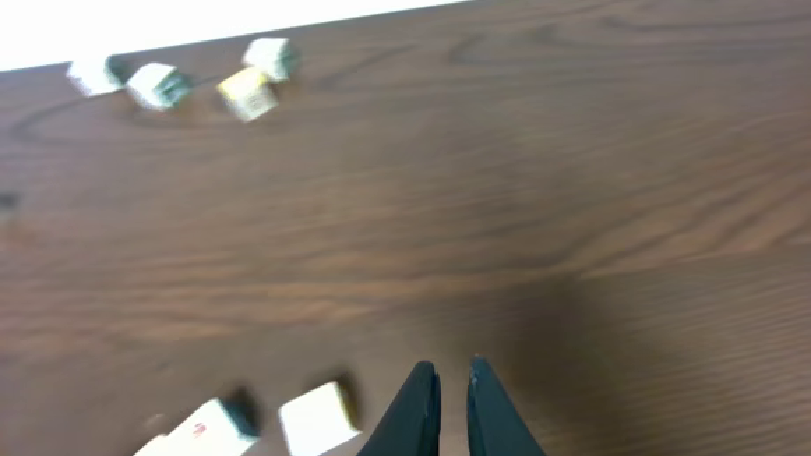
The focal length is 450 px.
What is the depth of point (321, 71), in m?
0.460
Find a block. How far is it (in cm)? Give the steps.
Position in the image: (317, 427)
Opposite edges: (285, 436), (346, 408)
Apparent size = sqrt((346 - 285)**2 + (436 - 408)**2) = 67 px
Physical size ~ 3.7 cm
Depth = focal length * physical size / apparent size = 450 * 3.7 / 67 = 24.9 cm
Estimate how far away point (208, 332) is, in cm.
32.5
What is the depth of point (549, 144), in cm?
39.2
